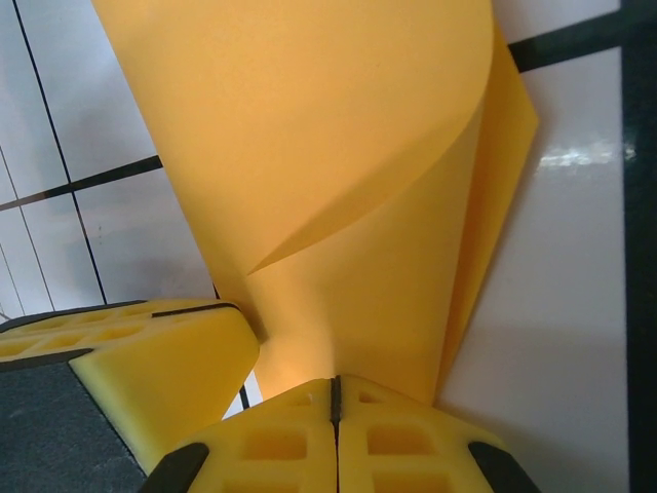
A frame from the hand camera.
The distance from the surface at [127, 204] to the surface at [504, 235] is 129 mm.
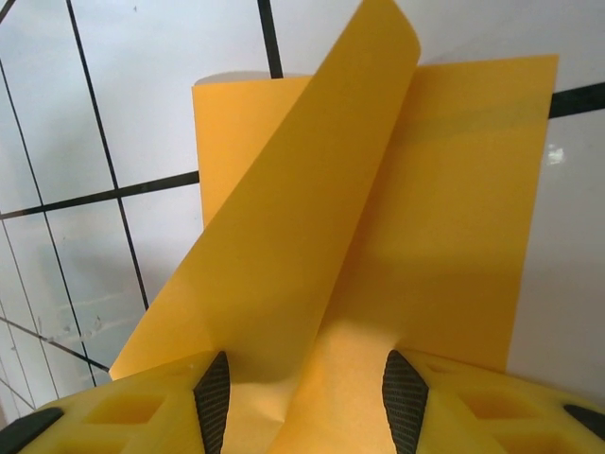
The distance from the surface at [261, 290] to the surface at [264, 127] is 43 mm.
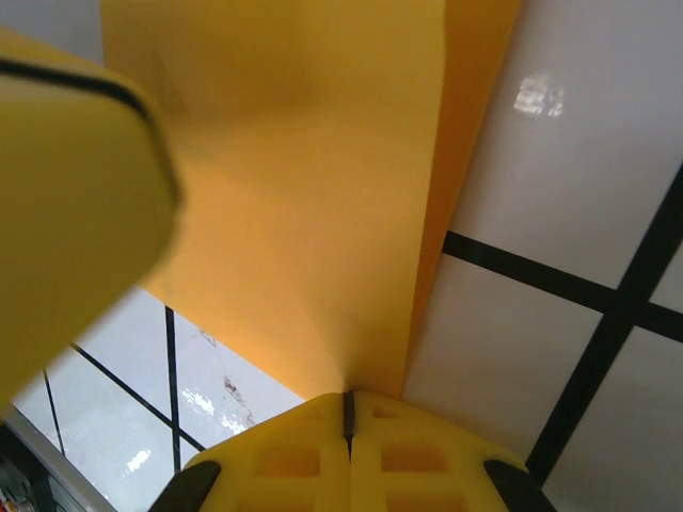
The distance from the surface at [265, 411] to the surface at [394, 175] is 77 mm.
